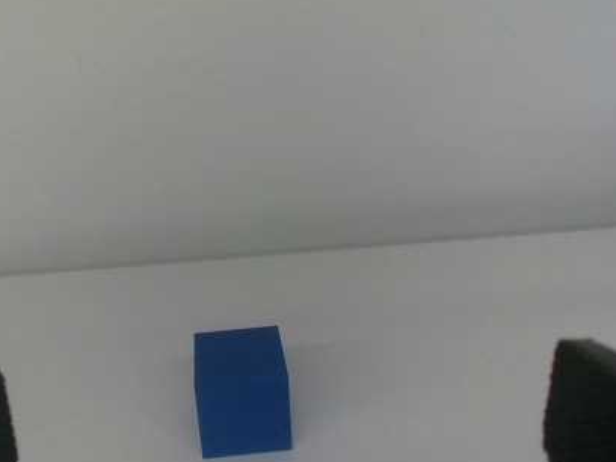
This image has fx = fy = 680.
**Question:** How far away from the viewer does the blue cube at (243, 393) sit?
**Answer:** about 35.2 cm

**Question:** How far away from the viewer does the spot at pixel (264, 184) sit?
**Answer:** about 61.0 cm

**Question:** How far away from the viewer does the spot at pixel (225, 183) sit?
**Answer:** about 60.4 cm

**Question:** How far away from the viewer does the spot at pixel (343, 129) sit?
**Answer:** about 60.1 cm

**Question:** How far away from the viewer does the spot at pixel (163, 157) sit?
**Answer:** about 58.5 cm

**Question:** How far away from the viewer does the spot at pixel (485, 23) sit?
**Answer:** about 58.3 cm

